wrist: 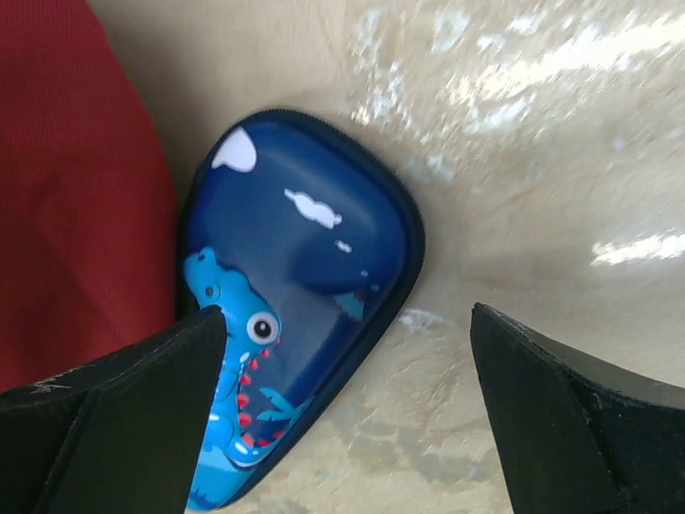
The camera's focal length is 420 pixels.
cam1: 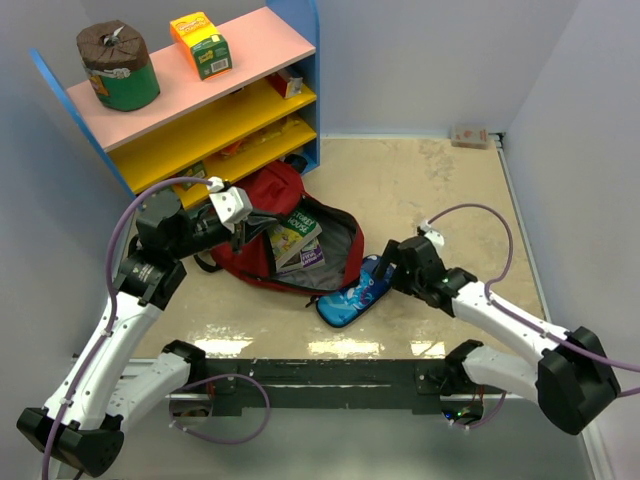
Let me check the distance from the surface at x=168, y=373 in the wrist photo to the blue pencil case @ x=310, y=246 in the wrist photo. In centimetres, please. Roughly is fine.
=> 7 centimetres
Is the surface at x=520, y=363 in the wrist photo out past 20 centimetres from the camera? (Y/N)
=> N
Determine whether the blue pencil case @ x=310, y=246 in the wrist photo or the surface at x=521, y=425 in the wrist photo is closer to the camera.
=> the surface at x=521, y=425 in the wrist photo
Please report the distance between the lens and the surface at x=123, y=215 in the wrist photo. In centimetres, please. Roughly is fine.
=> 16 centimetres
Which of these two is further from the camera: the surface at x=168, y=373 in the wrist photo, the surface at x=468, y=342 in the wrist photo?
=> the surface at x=468, y=342 in the wrist photo
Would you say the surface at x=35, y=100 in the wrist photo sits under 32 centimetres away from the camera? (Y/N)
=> Y
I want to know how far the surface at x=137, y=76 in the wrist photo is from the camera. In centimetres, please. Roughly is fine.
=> 21 centimetres
